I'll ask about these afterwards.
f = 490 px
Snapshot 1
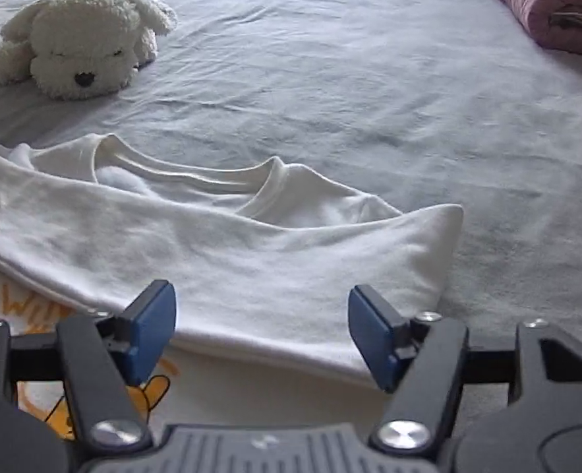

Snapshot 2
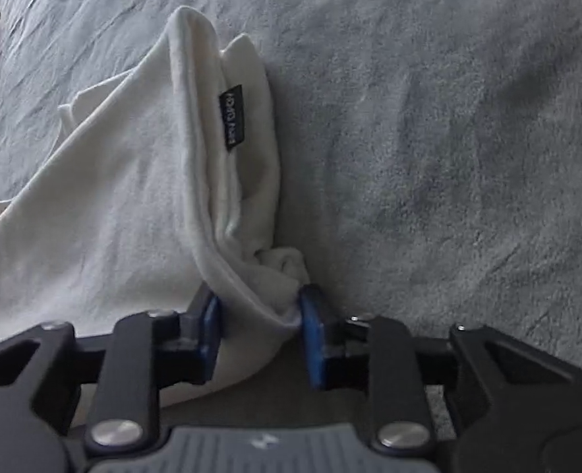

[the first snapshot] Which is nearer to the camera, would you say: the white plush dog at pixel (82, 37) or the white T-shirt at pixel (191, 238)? white T-shirt
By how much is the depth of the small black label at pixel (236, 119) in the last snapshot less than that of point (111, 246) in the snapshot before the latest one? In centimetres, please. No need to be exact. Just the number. 13
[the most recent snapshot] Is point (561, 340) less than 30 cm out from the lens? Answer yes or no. yes
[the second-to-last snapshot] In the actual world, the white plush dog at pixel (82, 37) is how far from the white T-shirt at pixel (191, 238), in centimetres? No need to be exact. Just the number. 29
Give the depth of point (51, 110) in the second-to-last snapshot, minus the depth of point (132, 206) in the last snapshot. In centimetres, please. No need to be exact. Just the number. 26
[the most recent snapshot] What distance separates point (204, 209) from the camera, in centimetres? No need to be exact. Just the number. 13
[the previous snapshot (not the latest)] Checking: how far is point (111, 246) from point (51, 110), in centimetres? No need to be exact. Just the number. 25
